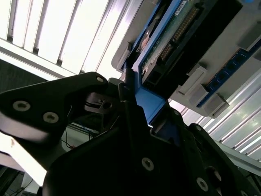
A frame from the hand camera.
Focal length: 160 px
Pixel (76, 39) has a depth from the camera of 24.3 centimeters.
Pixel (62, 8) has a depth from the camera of 22.1 centimeters.
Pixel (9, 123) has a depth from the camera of 6.3 centimeters.
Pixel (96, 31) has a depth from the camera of 23.6 centimeters.
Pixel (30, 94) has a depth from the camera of 7.4 centimeters.
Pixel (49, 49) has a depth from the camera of 25.3 centimeters.
